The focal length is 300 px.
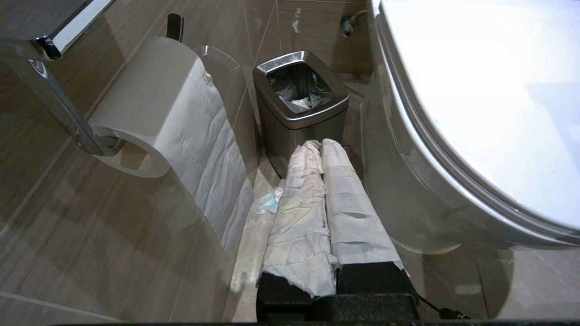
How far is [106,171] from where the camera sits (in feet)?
0.94

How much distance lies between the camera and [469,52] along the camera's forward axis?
46.4cm

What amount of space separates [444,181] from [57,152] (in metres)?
0.43

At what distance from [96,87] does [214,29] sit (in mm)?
270

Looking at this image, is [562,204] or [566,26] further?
[566,26]

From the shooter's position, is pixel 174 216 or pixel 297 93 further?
pixel 297 93

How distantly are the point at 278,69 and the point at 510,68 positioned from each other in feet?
1.61

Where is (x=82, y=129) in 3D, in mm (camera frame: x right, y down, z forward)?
(-148, -27, 206)

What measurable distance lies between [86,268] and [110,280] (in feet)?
0.14

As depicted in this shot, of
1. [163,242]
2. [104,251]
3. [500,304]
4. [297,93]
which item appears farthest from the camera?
[297,93]

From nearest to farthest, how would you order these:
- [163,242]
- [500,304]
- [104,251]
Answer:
1. [104,251]
2. [163,242]
3. [500,304]

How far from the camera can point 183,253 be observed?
468 mm

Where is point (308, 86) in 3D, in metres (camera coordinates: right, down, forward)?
(0.051, -0.221, 0.789)

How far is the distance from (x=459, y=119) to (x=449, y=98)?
3.8 cm

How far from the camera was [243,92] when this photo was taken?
68.3 cm

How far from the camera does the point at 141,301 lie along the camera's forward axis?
369mm

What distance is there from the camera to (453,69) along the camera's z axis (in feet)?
1.47

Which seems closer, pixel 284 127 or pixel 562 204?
pixel 562 204

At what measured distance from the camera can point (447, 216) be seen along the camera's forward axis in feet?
1.44

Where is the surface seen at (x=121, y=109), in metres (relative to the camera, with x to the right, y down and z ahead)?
(-0.127, -0.044, 0.218)

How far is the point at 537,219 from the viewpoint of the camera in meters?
0.33

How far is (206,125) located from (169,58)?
0.06 m

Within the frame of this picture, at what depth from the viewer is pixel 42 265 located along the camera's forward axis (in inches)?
9.09
